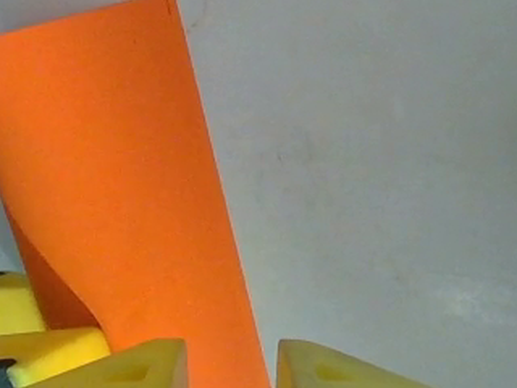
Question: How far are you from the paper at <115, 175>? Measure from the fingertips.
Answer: Roughly 3.9 in.

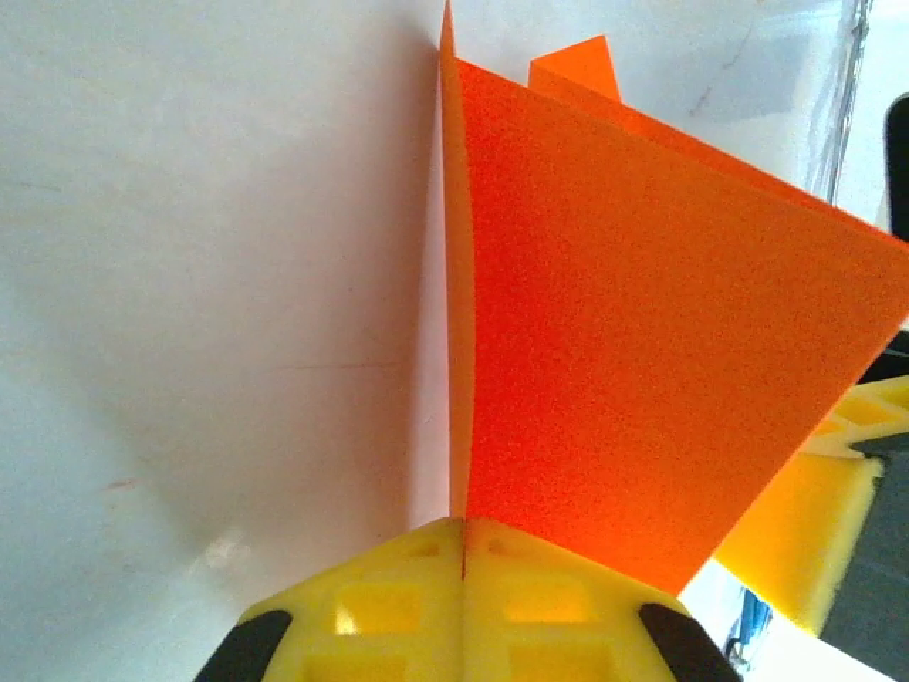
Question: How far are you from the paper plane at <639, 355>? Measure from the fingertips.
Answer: Roughly 1.8 in.

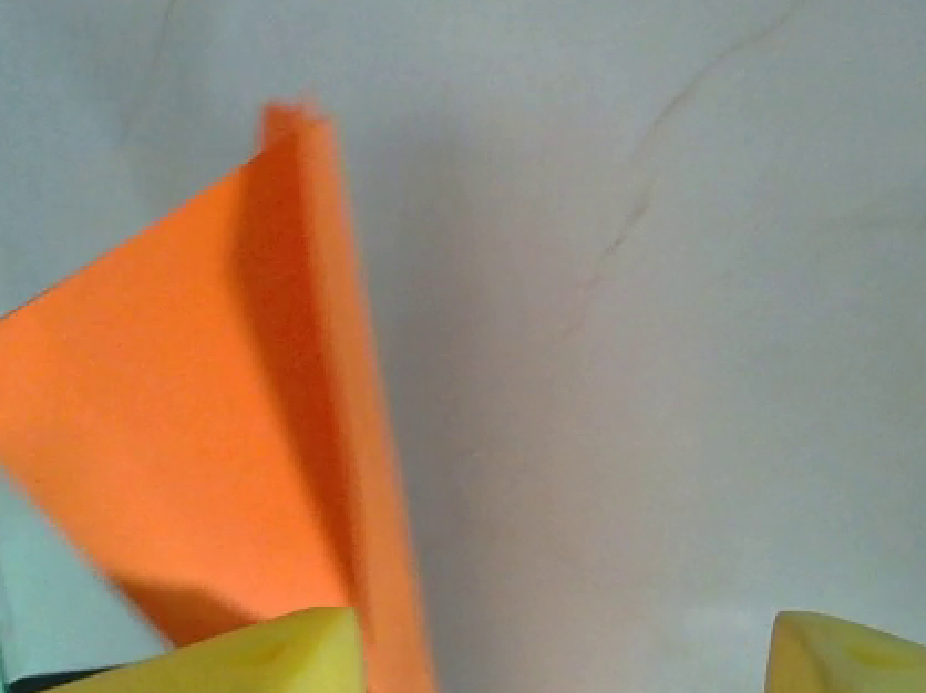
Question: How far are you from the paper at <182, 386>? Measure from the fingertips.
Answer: Roughly 3.8 in.

